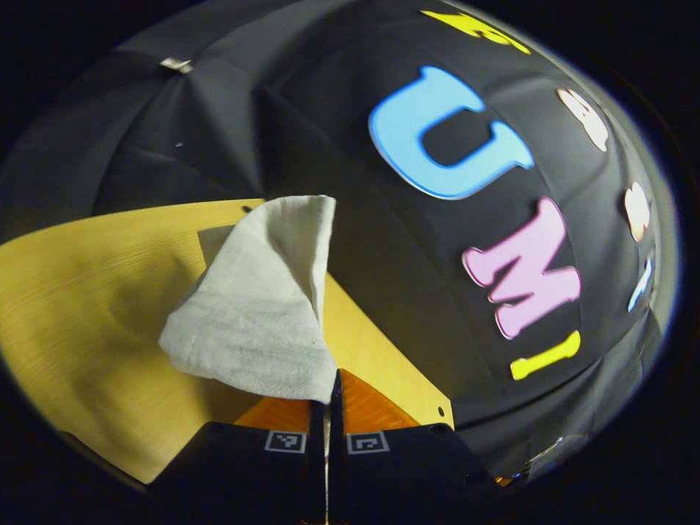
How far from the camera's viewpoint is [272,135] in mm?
521

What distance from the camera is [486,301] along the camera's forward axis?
52.0 centimetres

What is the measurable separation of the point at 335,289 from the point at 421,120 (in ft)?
1.761

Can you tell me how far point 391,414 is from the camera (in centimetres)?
7.2

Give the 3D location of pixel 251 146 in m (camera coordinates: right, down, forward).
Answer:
(-0.276, -0.386, 0.553)

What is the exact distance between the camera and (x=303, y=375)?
3.66 inches

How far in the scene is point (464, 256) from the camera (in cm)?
49.6

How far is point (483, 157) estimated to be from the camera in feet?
1.228

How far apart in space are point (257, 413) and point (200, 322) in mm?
54

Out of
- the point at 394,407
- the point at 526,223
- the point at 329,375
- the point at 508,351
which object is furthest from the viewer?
the point at 508,351

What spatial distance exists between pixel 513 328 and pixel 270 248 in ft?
2.182

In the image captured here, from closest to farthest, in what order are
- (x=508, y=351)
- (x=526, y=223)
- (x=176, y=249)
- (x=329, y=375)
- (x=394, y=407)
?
(x=394, y=407) → (x=329, y=375) → (x=176, y=249) → (x=526, y=223) → (x=508, y=351)

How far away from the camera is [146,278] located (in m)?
0.207

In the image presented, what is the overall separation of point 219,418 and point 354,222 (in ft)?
1.724

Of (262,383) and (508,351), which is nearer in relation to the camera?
(262,383)

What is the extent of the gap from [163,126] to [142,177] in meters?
0.176

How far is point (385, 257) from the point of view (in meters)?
0.581

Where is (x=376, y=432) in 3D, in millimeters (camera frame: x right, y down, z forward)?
(10, 62, 57)

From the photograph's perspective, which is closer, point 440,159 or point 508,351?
point 440,159

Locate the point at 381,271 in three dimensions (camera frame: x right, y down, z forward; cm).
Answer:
(8.4, 2.7, 60.7)

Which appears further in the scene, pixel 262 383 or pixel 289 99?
pixel 289 99

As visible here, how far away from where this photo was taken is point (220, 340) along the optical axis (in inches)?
3.49

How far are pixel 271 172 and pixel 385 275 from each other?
45.8cm
